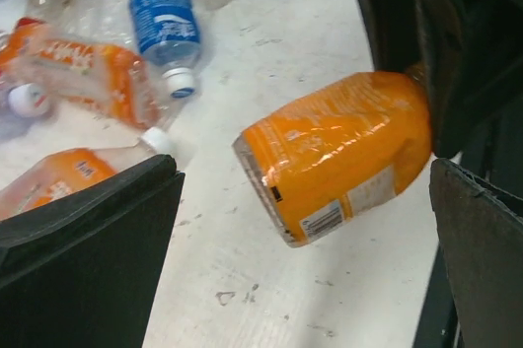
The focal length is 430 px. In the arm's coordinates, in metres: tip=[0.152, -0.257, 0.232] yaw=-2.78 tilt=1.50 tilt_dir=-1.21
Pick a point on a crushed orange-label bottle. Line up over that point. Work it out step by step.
Crushed orange-label bottle: at (335, 153)
Going straight down, the gripper lands at: (306, 207)
Offset right in the picture ≈ 0.013 m
Offset up in the picture ≈ 0.020 m
Picture right, in the arm's axes = (cos(yaw), sin(yaw)) = (cos(-2.78), sin(-2.78)) = (-0.935, -0.354)
Picture up, in the arm's axes = (-sin(yaw), cos(yaw)) = (0.354, -0.935)
Move = offset right × picture right + offset up × picture up = 0.013 × (-0.935, -0.354) + 0.020 × (0.354, -0.935) = (-0.005, -0.023) m
Target = tip + move = (0.152, -0.257) + (-0.005, -0.023) = (0.147, -0.280) m
Length of the move = √((-0.005)² + (-0.023)²) = 0.024 m
Already lined up (within 0.02 m)? 0.024 ≥ 0.02, so no
